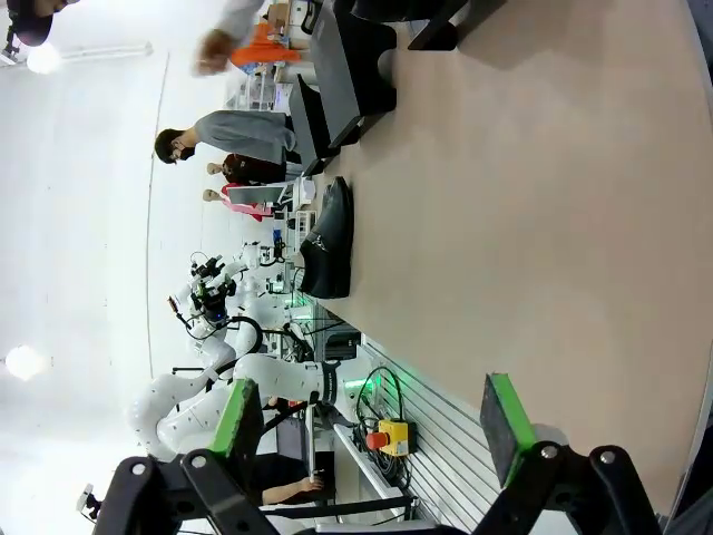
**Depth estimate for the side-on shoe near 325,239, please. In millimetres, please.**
858 millimetres

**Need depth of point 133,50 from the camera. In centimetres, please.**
442.6 centimetres

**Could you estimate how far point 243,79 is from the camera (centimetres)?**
490.9 centimetres

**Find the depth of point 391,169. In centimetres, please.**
63.8 centimetres

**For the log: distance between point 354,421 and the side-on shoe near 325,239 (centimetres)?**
55.3 centimetres

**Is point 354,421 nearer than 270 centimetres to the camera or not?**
yes

